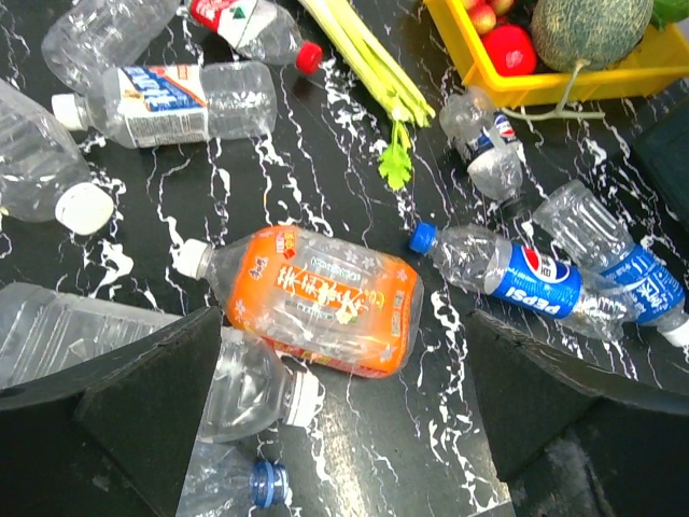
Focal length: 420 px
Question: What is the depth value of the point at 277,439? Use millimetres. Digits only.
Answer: 352

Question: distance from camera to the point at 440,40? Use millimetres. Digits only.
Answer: 582

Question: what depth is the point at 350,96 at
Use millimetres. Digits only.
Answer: 507

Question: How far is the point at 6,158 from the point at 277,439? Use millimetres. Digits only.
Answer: 305

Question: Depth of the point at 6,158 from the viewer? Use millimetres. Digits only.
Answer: 316

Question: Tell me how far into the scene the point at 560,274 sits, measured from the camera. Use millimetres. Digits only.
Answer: 413

